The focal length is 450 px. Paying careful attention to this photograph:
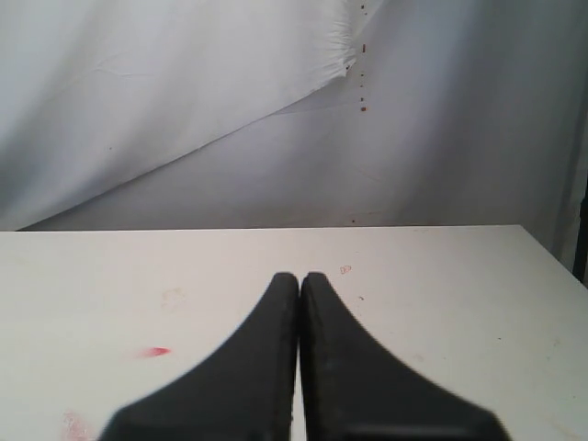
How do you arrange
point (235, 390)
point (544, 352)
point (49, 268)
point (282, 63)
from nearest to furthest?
point (235, 390), point (544, 352), point (49, 268), point (282, 63)

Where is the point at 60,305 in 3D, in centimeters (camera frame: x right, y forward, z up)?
(-27.4, 53.8, -12.2)

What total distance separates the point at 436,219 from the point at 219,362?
969 mm

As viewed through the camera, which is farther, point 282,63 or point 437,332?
point 282,63

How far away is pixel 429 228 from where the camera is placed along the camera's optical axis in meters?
0.707

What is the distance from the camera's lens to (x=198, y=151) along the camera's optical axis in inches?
38.27

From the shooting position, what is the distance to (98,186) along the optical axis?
1.002 m

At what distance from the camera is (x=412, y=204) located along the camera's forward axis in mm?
978

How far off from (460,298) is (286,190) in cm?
52.9

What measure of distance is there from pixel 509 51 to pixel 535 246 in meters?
0.391

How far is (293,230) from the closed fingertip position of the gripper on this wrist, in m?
0.596

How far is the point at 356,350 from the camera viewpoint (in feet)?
0.256

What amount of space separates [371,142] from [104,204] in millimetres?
622

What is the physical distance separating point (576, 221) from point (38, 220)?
1173mm

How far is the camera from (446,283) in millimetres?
561

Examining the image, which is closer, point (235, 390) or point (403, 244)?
point (235, 390)

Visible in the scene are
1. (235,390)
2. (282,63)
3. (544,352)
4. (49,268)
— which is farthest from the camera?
(282,63)

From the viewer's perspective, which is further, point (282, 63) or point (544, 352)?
point (282, 63)

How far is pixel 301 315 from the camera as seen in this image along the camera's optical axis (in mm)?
101

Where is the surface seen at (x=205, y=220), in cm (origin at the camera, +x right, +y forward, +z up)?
(-20.2, 104.2, -4.1)

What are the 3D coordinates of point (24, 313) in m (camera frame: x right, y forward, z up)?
(-0.307, 0.523, -0.128)

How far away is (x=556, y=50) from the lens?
2.724 feet

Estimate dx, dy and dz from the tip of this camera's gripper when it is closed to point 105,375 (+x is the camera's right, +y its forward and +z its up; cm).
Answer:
(-17.7, 30.7, -12.8)

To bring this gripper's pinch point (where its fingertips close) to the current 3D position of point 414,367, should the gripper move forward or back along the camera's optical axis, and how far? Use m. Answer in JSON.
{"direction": "forward", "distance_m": 0.306}

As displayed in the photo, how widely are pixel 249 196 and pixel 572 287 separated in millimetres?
642

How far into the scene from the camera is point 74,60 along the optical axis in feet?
2.868

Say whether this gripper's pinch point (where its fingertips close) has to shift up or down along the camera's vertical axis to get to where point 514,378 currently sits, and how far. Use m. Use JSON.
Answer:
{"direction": "down", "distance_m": 0.125}
